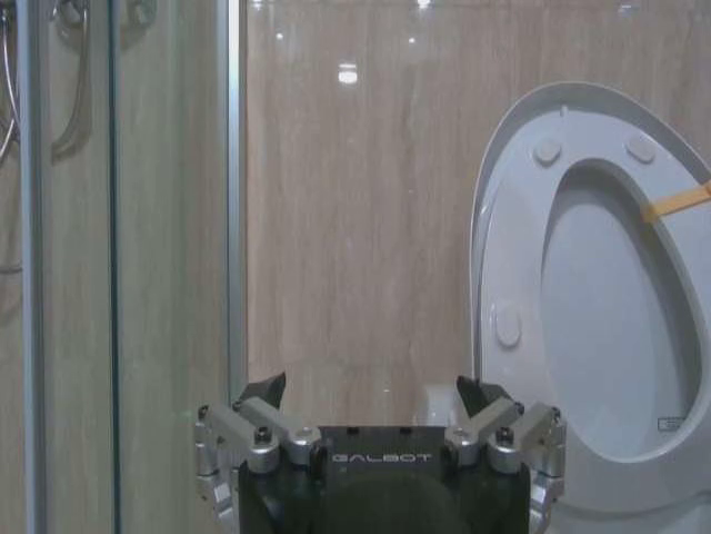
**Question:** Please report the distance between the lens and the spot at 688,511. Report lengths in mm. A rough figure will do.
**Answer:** 421 mm

